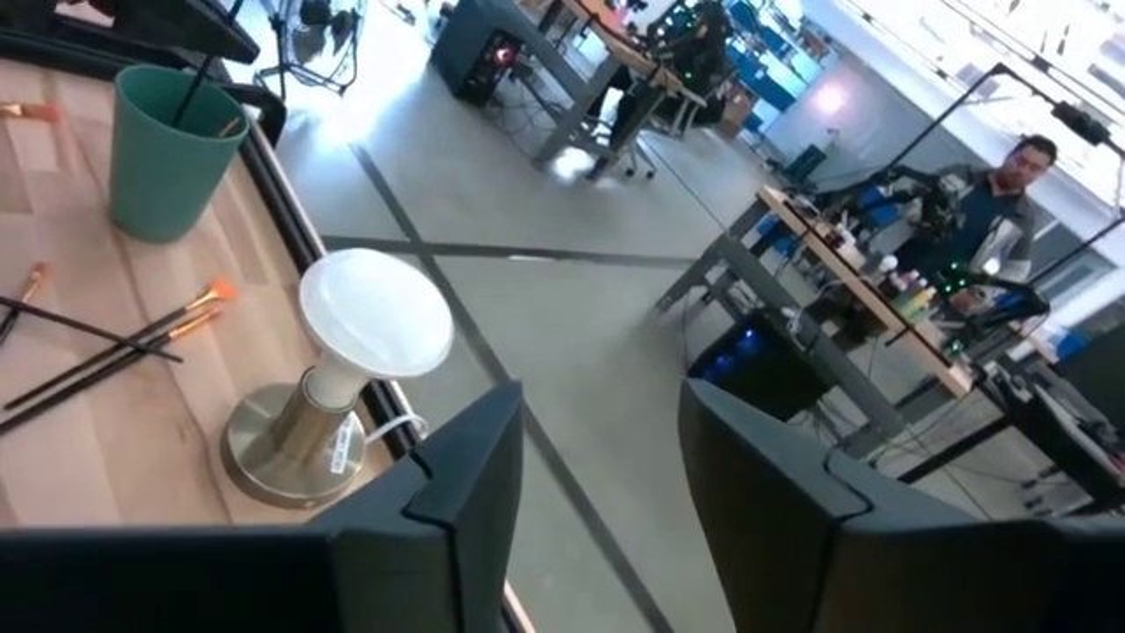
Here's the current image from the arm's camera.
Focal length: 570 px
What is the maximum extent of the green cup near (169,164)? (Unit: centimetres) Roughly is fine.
13 centimetres

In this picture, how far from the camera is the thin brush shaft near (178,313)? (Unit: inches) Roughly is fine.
17 inches

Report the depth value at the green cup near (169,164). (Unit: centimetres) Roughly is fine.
42 centimetres

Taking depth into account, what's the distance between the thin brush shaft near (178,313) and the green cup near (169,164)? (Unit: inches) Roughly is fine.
4 inches

